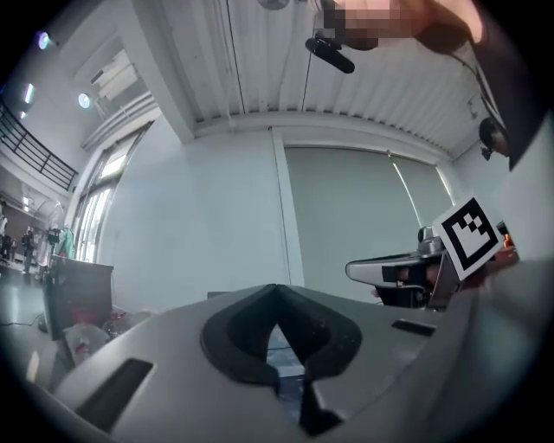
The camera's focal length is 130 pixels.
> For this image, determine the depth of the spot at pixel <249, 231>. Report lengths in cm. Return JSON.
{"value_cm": 99.4}
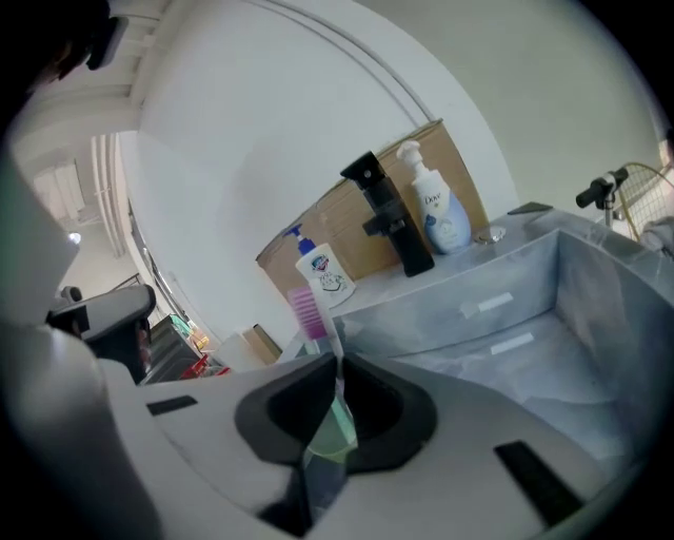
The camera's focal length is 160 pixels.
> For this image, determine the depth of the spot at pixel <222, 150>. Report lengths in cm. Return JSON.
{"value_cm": 37.1}
